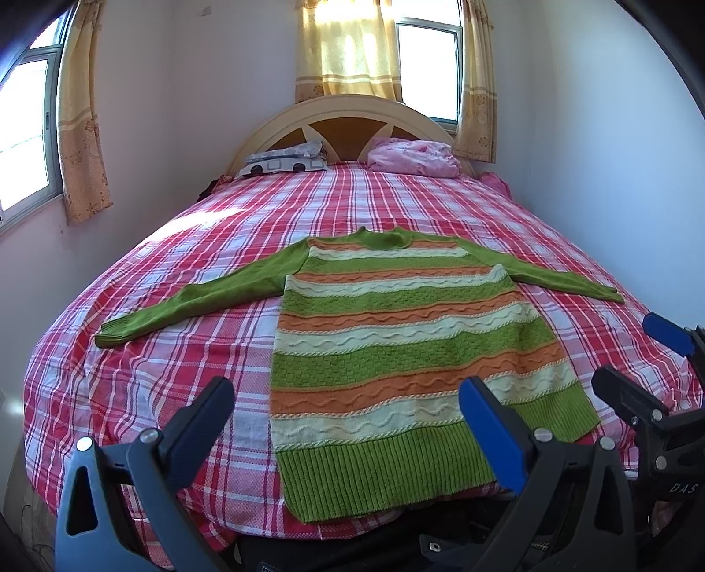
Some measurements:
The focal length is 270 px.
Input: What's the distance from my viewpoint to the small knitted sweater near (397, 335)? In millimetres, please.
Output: 342 millimetres
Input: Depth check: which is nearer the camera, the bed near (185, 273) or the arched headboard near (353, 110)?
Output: the bed
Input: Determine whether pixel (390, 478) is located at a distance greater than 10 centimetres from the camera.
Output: yes
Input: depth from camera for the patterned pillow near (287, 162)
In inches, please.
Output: 59.4 inches
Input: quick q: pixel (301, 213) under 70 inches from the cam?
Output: yes
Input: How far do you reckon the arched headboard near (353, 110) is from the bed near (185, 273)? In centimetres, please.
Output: 169.3 centimetres
